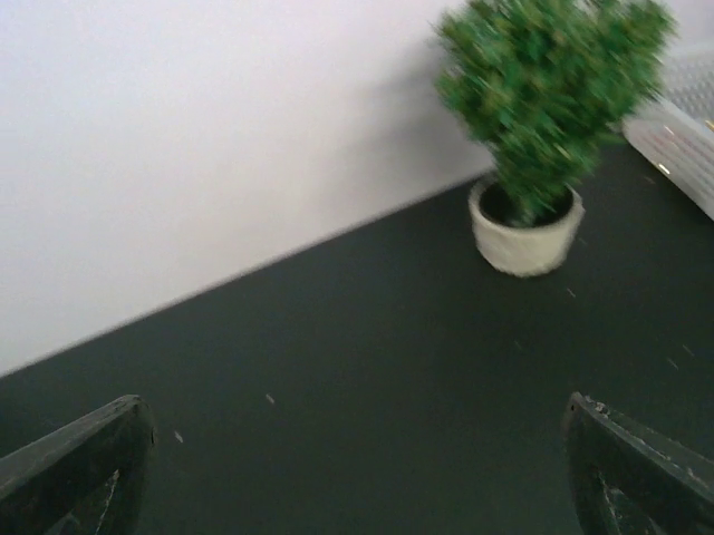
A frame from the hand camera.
Need the farther of the spot at 591,261 and the spot at 314,468 from the camera. Answer in a sentence.
Answer:
The more distant is the spot at 591,261.
Order the spot at 206,52 and the spot at 38,323 by distance to the camera: which is closest? Answer in a sentence.
Answer:
It looks like the spot at 206,52 is nearer.
Which is closest to the camera between the spot at 351,18 and the spot at 618,225? Tell me briefly.
Answer:
The spot at 351,18, I think.
Please report the distance between the lens and the spot at 156,255. Roughly is fine. Tell me briefly.
Answer:
Roughly 481 millimetres.
